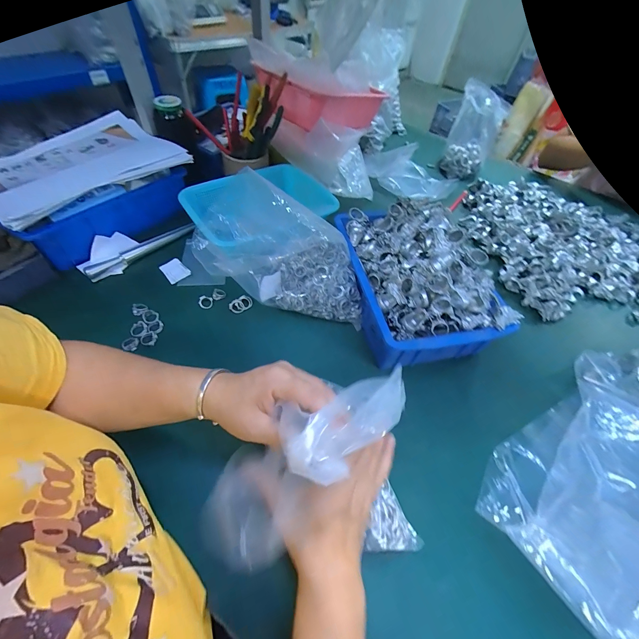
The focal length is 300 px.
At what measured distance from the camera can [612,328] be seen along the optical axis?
56.0 cm

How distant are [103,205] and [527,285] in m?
0.813

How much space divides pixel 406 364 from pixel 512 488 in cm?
19.5

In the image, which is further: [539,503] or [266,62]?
[266,62]

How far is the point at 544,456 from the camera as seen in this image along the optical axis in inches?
15.66

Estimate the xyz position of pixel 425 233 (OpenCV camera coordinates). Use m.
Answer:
(0.152, -0.123, 0.427)

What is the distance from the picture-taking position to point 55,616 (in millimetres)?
151

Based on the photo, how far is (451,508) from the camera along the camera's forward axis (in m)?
0.351

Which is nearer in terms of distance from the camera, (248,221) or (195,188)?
(248,221)

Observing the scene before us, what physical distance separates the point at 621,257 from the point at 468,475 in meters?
0.611

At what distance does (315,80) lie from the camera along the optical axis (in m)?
0.613

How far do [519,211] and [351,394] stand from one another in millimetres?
691

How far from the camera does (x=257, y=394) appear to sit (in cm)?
24.8

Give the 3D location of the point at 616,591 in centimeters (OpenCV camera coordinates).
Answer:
(27.8, 25.4, 27.8)

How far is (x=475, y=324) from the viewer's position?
16.04 inches

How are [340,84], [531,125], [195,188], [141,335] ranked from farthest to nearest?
[531,125] → [340,84] → [195,188] → [141,335]

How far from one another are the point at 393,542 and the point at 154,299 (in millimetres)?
502

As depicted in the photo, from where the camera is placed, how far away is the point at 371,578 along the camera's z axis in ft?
0.981

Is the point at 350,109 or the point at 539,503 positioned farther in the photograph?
the point at 350,109

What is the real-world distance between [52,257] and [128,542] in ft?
1.630

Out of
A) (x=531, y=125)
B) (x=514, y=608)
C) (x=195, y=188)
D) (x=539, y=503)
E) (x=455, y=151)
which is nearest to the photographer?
(x=514, y=608)

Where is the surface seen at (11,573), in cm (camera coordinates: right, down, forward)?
(-15.0, 12.4, 14.5)

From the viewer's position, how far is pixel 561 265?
1.916 feet
